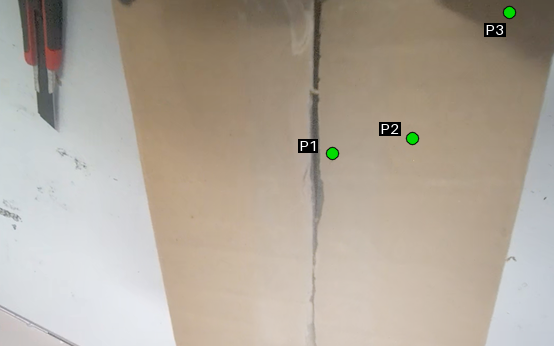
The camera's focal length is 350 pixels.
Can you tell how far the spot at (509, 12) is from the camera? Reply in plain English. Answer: Somewhere near 109 millimeters.
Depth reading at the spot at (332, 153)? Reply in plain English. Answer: Somewhere near 127 millimeters.
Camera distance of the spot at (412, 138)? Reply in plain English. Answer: 123 millimeters.
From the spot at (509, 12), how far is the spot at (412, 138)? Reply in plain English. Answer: approx 39 millimeters
